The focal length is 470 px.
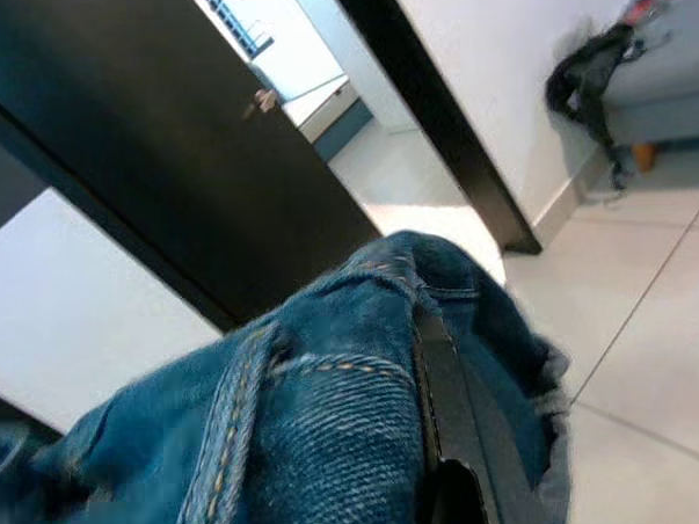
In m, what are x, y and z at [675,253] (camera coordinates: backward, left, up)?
(-1.116, -0.778, 0.021)

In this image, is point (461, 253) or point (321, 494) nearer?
point (321, 494)

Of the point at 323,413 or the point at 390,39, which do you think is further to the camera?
the point at 390,39

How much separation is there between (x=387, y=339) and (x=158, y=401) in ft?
0.20

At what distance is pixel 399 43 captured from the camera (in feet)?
3.64

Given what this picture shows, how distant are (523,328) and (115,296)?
890 mm

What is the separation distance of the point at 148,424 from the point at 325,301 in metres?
0.05

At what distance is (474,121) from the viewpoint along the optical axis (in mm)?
1203

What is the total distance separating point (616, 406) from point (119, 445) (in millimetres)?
1059

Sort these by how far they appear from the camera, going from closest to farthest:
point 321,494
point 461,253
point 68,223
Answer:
1. point 321,494
2. point 461,253
3. point 68,223

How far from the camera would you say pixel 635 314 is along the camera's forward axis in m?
1.07

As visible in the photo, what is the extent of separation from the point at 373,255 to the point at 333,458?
5.9 cm

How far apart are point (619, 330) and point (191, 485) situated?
118.7 centimetres

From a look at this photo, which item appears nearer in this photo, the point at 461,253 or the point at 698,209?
the point at 461,253

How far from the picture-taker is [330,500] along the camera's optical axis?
6.3 centimetres

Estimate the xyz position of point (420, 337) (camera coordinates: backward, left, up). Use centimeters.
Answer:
(-8.8, -1.3, -1.4)

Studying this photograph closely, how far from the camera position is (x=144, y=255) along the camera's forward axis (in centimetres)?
93.2

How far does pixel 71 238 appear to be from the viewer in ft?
2.81

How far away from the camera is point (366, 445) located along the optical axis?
0.07 meters

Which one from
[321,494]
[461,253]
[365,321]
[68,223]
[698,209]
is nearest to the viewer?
[321,494]

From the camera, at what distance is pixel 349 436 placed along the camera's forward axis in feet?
0.22

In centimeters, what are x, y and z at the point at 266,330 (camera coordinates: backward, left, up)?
(-9.1, 1.6, -1.3)

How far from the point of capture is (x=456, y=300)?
0.452 ft
